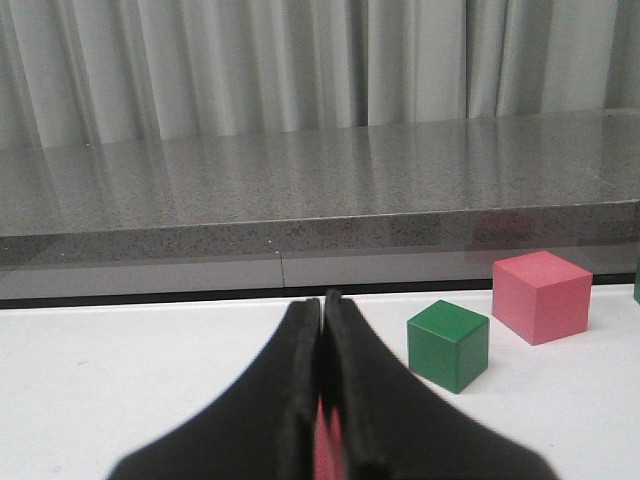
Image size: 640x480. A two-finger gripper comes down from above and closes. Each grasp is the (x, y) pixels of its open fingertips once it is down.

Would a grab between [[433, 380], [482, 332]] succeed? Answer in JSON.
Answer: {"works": true}

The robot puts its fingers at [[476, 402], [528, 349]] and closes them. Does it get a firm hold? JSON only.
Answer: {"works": false, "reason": "misses"}

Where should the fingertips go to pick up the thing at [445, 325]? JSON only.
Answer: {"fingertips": [[442, 387], [495, 336]]}

